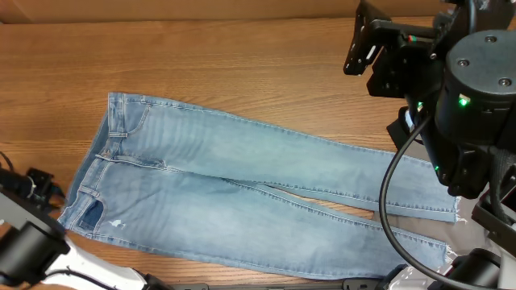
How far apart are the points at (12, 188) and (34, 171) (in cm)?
9.4
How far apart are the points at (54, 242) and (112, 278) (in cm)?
13.9
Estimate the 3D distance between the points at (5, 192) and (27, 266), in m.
0.102
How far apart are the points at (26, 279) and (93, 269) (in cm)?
9.9
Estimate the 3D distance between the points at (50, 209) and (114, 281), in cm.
29.9
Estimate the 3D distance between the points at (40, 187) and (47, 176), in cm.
2.5
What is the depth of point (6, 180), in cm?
69.2
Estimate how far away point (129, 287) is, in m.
0.640
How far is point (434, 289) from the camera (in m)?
0.475
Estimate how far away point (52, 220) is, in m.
0.528
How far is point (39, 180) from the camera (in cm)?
78.4
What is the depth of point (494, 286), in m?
0.437
